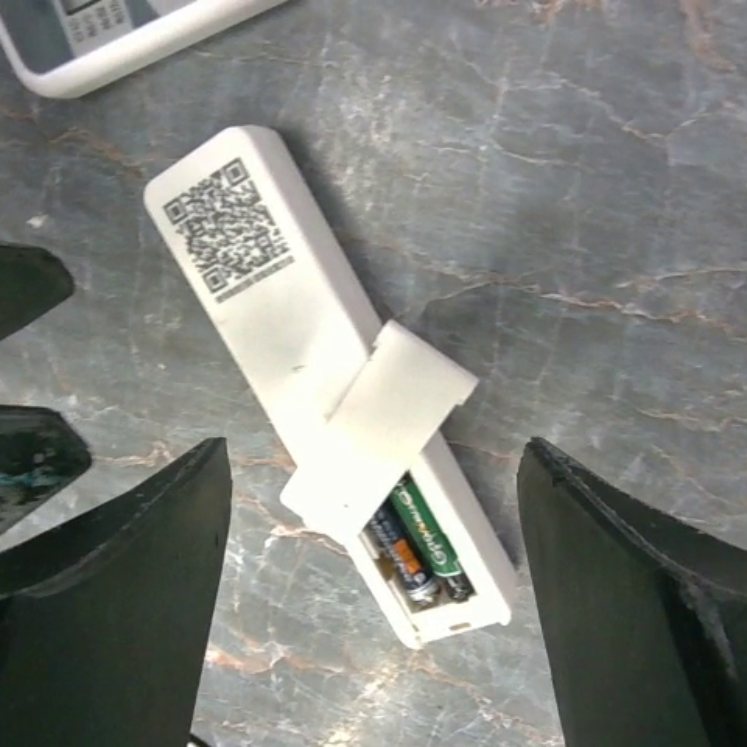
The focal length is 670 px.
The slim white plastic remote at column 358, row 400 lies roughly 2.5 centimetres from the fingertips.
